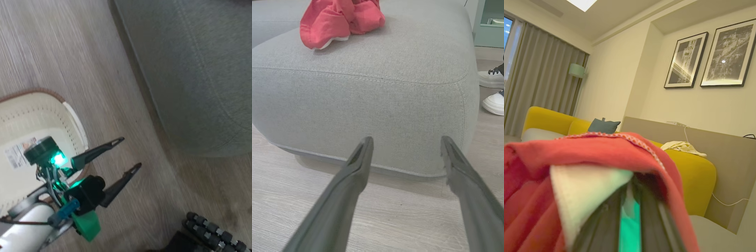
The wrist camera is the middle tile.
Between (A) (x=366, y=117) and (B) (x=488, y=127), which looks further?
(B) (x=488, y=127)

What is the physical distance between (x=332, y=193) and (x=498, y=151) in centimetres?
64.1

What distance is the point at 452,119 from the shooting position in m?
0.291

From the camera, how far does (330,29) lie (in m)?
0.329

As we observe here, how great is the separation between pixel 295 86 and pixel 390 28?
238mm

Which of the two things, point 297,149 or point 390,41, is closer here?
point 390,41

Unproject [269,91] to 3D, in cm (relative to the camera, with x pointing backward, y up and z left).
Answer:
(-38.7, 7.1, 21.7)

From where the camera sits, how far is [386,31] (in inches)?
14.93

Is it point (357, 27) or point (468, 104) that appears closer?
point (468, 104)

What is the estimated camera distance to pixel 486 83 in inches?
32.56

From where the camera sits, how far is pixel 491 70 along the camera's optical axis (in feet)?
2.675

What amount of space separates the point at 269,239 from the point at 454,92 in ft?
1.798

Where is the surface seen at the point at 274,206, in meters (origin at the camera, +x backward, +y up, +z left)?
(-0.528, -0.220, 0.282)

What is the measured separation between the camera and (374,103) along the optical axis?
0.313 meters

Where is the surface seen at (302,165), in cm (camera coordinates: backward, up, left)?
(-61.7, -13.0, 24.3)

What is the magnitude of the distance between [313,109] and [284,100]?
0.066 metres

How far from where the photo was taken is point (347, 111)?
34.2cm

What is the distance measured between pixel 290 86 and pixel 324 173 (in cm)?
31.6

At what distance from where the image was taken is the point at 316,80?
0.337 m

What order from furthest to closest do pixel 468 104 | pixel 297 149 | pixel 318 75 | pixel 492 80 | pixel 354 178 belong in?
pixel 492 80
pixel 297 149
pixel 318 75
pixel 468 104
pixel 354 178

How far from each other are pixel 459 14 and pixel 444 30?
0.251 metres

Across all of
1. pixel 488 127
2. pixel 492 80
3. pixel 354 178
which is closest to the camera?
pixel 354 178

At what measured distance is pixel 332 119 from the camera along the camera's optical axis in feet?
1.208
